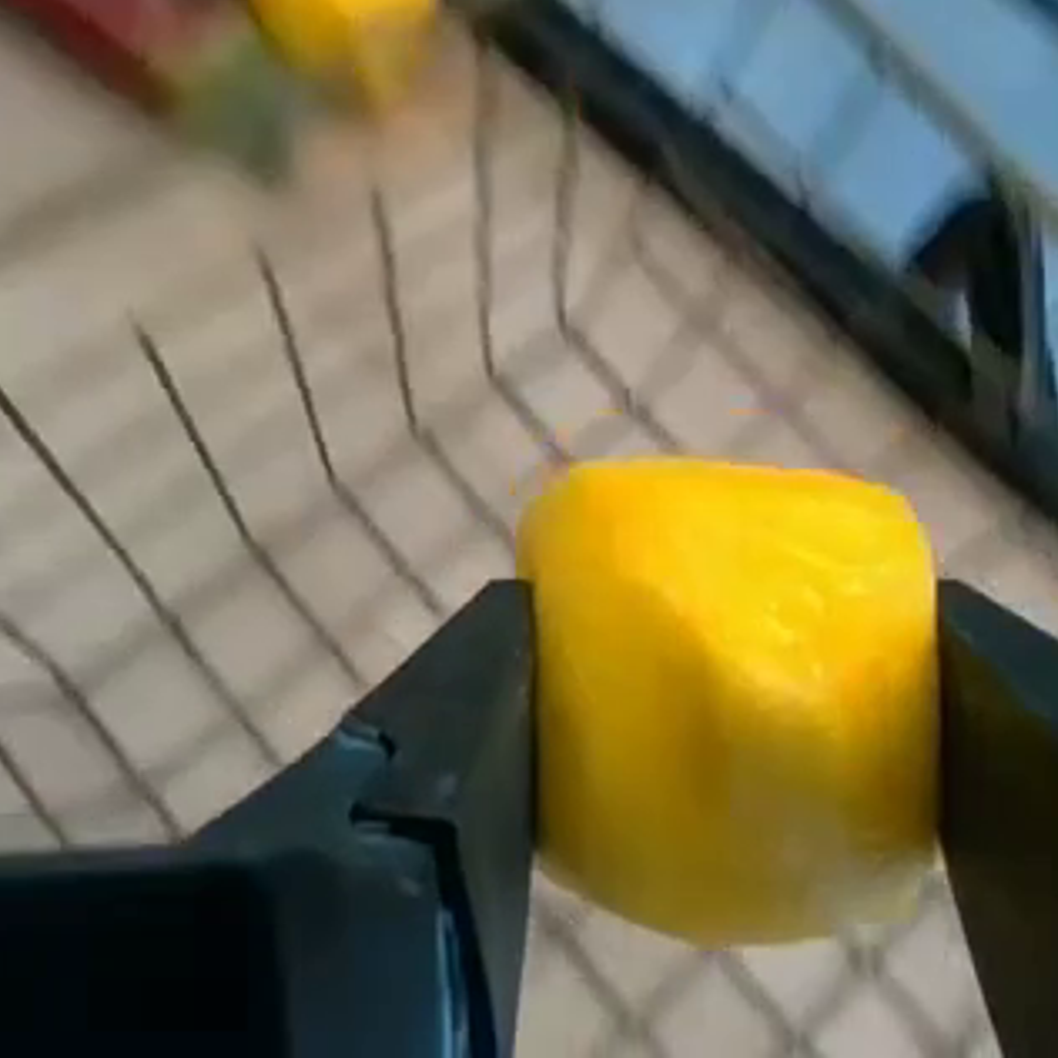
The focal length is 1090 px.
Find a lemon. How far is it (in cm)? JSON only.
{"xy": [731, 577], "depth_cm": 9.2}
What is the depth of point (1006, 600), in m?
0.31
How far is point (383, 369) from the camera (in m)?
0.30
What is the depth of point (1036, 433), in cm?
31.2
